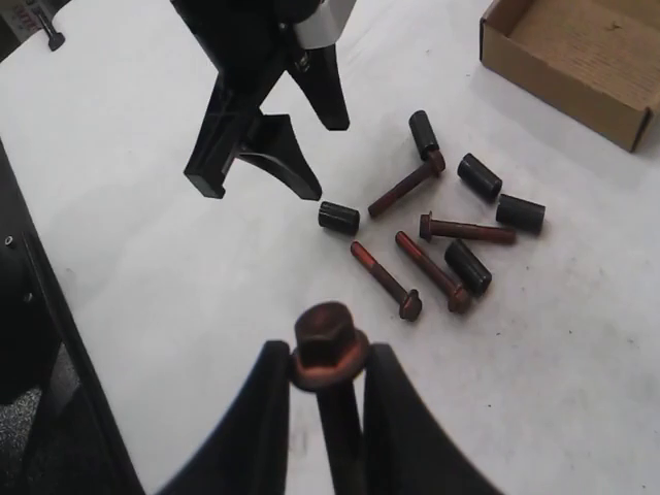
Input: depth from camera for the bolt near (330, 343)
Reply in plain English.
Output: About 10.8 centimetres.
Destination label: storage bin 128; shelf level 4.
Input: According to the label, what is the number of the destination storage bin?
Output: 128
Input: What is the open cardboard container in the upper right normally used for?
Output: Holding or transporting items
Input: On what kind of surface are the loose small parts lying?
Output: A flat, whitish surface
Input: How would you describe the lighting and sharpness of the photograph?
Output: The lighting is somewhat dim, and the image is slightly soft.
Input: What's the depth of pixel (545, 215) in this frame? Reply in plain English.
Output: Approximately 36.7 centimetres.
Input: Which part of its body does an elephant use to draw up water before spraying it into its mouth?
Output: Its trunk
